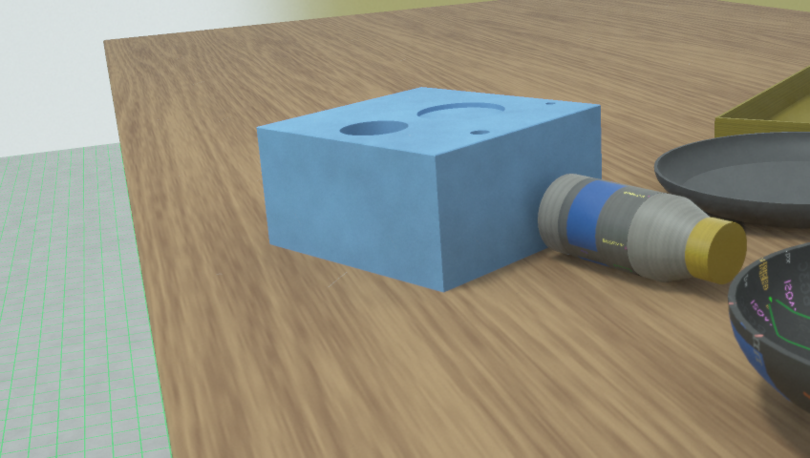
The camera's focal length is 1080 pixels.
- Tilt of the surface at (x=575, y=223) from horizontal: 78°
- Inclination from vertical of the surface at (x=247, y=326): 90°
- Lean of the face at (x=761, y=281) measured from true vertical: 13°
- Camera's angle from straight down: 73°
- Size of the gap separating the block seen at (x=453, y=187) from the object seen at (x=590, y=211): 0.010 m
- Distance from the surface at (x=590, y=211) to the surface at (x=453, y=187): 0.072 m
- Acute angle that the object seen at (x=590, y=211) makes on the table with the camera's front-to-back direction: 36°
